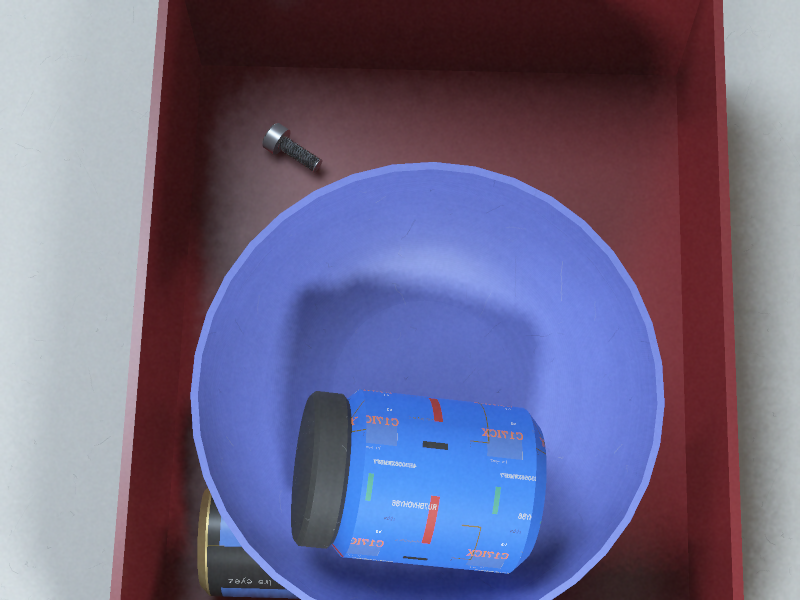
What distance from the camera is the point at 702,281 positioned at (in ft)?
2.667

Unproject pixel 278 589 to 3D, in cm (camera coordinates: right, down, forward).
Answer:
(-5.6, 13.2, 79.6)

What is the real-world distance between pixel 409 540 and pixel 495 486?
0.041 meters

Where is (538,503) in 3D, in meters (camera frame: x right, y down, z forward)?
(0.056, 0.082, 0.699)

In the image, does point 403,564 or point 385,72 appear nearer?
point 403,564

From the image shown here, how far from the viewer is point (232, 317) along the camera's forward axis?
73.0 cm

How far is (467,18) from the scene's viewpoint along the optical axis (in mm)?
865

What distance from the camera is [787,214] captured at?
2.939 ft

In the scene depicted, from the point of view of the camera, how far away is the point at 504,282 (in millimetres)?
761

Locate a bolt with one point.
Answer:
[286, 145]

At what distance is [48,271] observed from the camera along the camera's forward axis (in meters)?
0.889

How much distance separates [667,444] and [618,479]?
124 millimetres

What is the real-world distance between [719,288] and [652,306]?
0.113 metres

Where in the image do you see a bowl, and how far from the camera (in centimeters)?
(435,326), 76.5 centimeters

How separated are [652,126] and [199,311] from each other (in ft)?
0.834

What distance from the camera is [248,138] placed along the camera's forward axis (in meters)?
0.909

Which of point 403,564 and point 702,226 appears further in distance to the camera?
point 702,226

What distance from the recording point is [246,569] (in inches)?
31.07
